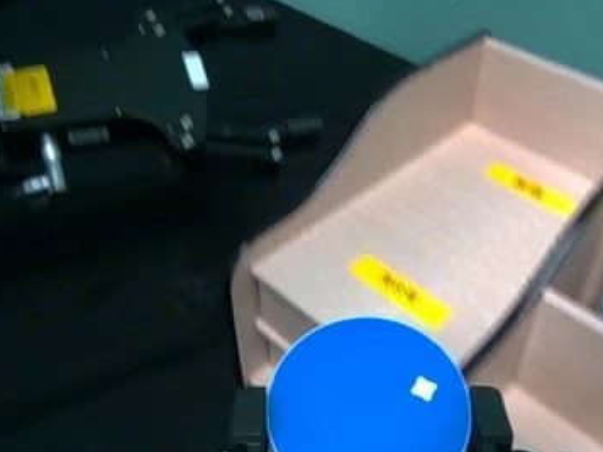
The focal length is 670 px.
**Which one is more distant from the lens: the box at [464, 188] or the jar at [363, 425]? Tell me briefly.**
Probably the box.

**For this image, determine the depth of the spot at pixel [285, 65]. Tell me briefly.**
The depth is 0.616m.

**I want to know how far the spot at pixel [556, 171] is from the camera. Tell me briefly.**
The spot at pixel [556, 171] sits about 0.353m away.

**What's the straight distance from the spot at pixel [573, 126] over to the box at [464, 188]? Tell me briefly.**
That's roughly 0.066m.

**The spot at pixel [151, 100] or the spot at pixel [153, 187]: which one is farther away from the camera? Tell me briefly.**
The spot at pixel [153, 187], it's more distant.

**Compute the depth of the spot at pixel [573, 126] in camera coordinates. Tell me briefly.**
0.338m, roughly.

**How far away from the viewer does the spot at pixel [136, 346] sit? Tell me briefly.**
I'd say 0.375m.

